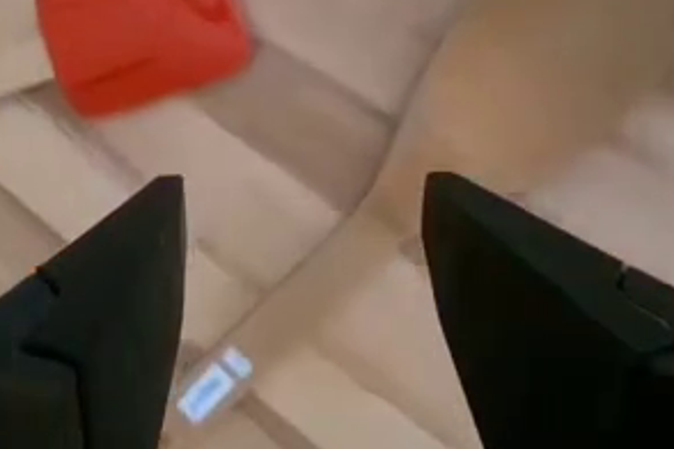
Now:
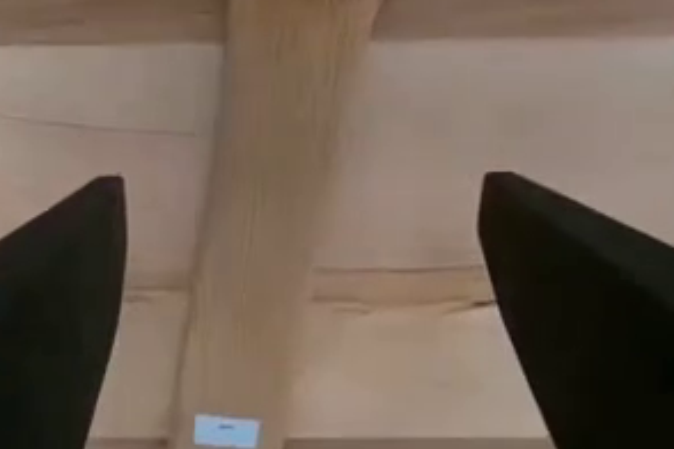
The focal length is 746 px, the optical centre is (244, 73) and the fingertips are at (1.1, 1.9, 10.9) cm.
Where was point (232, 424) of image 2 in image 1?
[242, 359]
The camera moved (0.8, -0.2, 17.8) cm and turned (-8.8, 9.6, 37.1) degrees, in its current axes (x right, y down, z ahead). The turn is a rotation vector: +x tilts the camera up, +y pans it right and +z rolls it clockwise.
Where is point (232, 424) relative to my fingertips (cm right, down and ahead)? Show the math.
Same point in image 1: (242, 359)
Lens distortion: small
Without the rotation = (242, 359) rotated by (8.8, -9.6, -37.1) degrees = (258, 225)
Shift in y = 225 - 424 = -199 px
Pixels from centre = 225 - 73 = 152 px
Depth = (focal length * move down - pixels from centre * move ahead) / shift = (746 * (-0.2) - 152 * 17.8) / (-199) = (-149.2 - 2705.6) / (-199) = -2854.8 / (-199) = 14.3 cm
Right of the camera = (x - centre x) * depth / focal length = (232 - 244) * 14.3 / 746 = -0.2 cm
Down from the camera = (y - centre y) * depth / focal length = (424 - 73) * 14.3 / 746 = 6.7 cm
From the fingertips = (right, down, depth) - fingertips = (-0.2, 6.7, 14.3) - (1.1, 1.9, 10.9) = (-1.3, 4.8, 3.4) cm
Between the fingers? no
